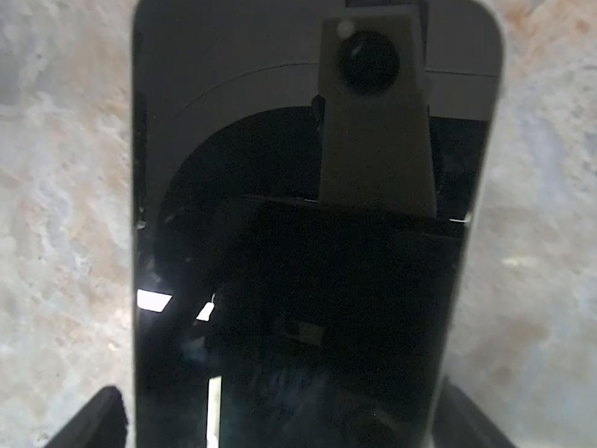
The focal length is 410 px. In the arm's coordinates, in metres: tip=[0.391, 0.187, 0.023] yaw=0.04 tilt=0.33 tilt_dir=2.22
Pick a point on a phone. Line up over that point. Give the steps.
Phone: pixel (315, 96)
Where the gripper would land: (277, 396)
Error right in the image ≈ 0.008 m
Error up in the image ≈ 0.067 m
Image right, in the arm's axes = (cos(yaw), sin(yaw)) = (cos(0.04), sin(0.04)) = (0.999, 0.040)
Image up, in the arm's axes = (-sin(yaw), cos(yaw)) = (-0.040, 0.999)
Move = error right × image right + error up × image up = 0.008 × (0.999, 0.040) + 0.067 × (-0.040, 0.999) = (0.005, 0.067) m
Target = tip + move = (0.391, 0.187) + (0.005, 0.067) = (0.396, 0.254) m
Distance to move = √(0.005² + 0.067²) = 0.067 m
Lined up already (within 0.02 m)? 0.067 ≥ 0.02, so no
